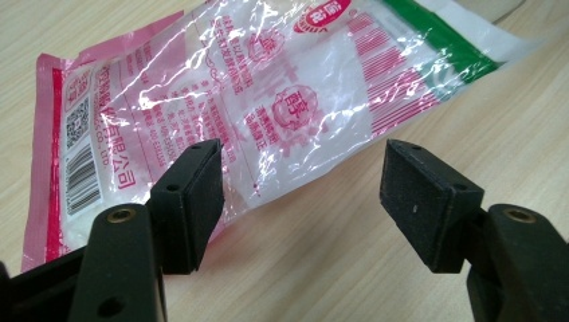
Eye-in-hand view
Which object has the greater depth, the pouch seen at (269, 101) or point (438, 263)? Answer in a sentence. -> The pouch seen at (269, 101) lies farther out.
Which of point (310, 188) and point (414, 163) is at the front, depth-wise? Answer in a sentence. -> Point (414, 163) is nearer the lens.
I need the depth offset of point (24, 167) relative to point (396, 153), please. Tell me briefly. -> Approximately 86 mm.
